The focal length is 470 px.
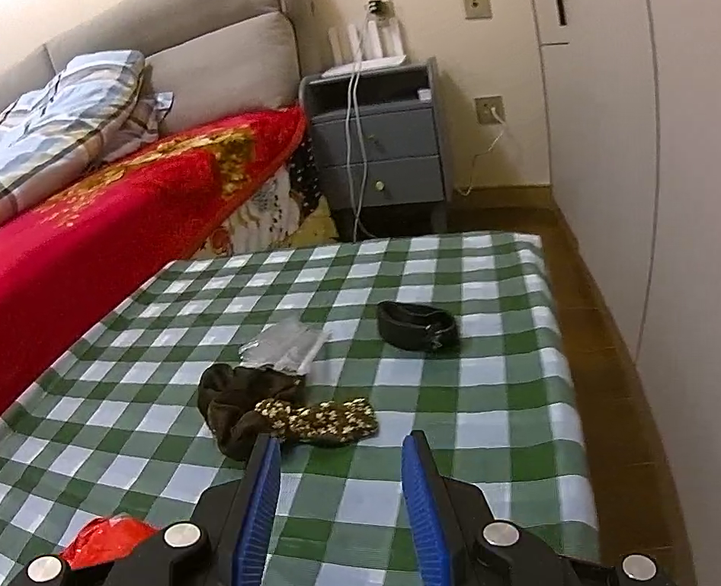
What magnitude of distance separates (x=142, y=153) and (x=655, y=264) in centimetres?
101.4

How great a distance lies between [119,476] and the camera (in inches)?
10.89

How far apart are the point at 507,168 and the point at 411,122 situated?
0.483 metres

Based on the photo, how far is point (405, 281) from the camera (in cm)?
45.5

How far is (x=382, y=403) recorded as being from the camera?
0.306 m

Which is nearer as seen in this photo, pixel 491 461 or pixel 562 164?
pixel 491 461

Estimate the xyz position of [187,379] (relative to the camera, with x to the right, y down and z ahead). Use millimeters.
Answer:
(-146, 72, 372)

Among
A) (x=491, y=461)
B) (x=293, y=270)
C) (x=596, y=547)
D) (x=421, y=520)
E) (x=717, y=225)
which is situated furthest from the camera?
(x=293, y=270)

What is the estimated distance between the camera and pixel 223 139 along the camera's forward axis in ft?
2.897

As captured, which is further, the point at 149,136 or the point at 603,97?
the point at 149,136

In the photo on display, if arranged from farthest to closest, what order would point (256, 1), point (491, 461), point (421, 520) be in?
1. point (256, 1)
2. point (491, 461)
3. point (421, 520)

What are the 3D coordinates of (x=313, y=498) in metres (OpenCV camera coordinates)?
(-0.026, 0.115, 0.243)

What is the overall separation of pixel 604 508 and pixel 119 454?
57.9 cm

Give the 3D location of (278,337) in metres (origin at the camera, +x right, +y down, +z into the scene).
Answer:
(-0.065, 0.036, 0.370)

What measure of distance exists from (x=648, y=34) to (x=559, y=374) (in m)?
0.469

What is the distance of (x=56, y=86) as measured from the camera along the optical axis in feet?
3.481

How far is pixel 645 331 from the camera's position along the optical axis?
24.12 inches

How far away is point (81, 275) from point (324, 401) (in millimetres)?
353

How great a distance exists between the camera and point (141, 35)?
1143 millimetres

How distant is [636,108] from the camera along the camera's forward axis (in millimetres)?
549

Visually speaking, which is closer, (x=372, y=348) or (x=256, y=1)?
(x=372, y=348)

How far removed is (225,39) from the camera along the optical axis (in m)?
1.125

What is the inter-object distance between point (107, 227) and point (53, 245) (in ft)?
0.281
